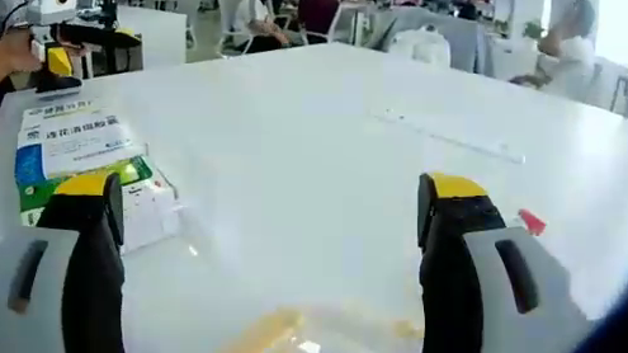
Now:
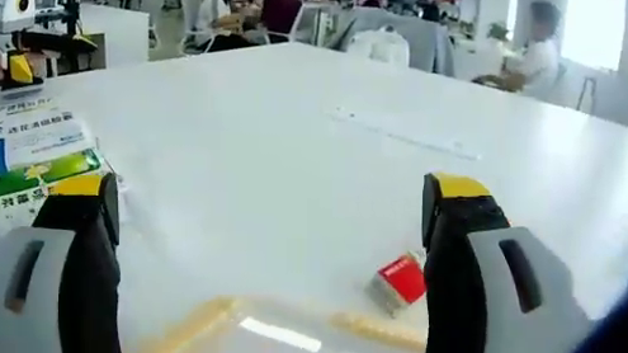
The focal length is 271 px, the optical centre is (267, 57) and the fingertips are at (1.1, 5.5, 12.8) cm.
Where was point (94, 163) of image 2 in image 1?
[145, 171]
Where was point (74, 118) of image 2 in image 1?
[119, 123]
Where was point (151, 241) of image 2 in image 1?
[204, 252]
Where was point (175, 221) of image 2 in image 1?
[222, 229]
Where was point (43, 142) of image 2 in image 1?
[86, 149]
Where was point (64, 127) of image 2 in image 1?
[108, 132]
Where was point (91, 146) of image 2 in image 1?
[141, 153]
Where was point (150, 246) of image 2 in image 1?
[203, 257]
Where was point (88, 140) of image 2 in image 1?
[136, 146]
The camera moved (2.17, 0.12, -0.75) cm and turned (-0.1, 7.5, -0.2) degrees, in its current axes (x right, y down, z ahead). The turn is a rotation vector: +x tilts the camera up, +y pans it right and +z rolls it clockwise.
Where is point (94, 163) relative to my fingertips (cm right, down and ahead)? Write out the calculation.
Match in image 1: (145, 171)
Lens distortion: too large to triangulate
Estimated depth: about 17.4 cm
Right of the camera: about -14.1 cm
Down from the camera: about 8.6 cm
Offset = (right, down, depth) - fingertips = (-14.1, 8.6, 17.4) - (1.1, 5.5, 12.8) = (-15.2, 3.1, 4.6) cm
Between the fingers? no
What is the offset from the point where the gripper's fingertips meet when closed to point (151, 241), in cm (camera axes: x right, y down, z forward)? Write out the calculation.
Match in image 1: (204, 252)
Lens distortion: too large to triangulate
Estimated depth: about 17.0 cm
Right of the camera: about -9.6 cm
Down from the camera: about 15.3 cm
Offset = (right, down, depth) - fingertips = (-9.6, 15.3, 17.0) - (1.1, 5.5, 12.8) = (-10.7, 9.8, 4.2) cm
Between the fingers? no
